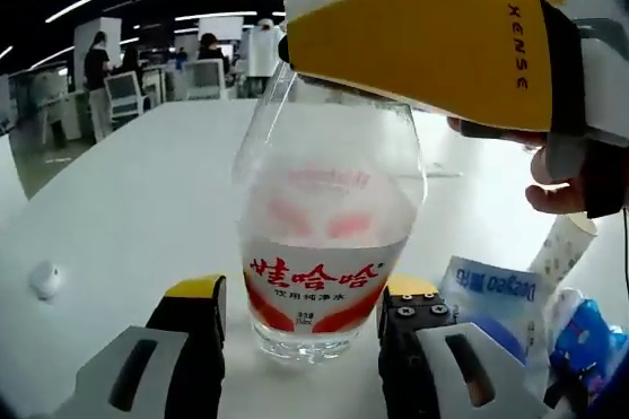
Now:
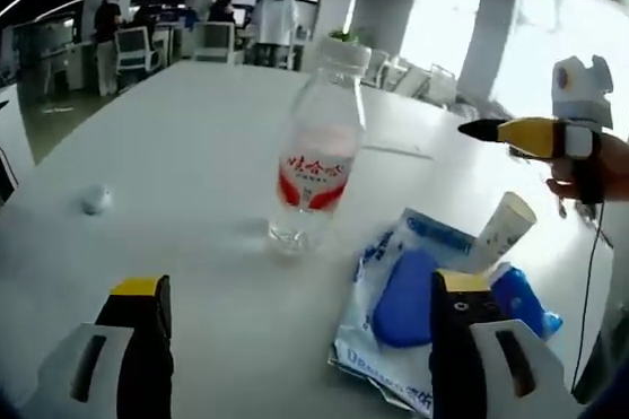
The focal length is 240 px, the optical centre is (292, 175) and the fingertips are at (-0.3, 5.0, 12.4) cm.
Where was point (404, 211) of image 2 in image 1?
[451, 262]
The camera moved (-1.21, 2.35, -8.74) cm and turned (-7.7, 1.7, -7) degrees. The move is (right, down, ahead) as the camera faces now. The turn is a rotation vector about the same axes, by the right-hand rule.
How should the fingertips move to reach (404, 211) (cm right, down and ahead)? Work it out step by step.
In image 1: (451, 262)
Lens distortion: too large to triangulate
Depth ≈ 26.4 cm
Right of the camera ≈ 13.5 cm
Down from the camera ≈ 4.4 cm
From the fingertips = (right, down, depth) - fingertips = (13.5, 4.4, 26.4) - (-0.3, 5.0, 12.4) = (13.8, -0.6, 14.0) cm
Between the fingers? no
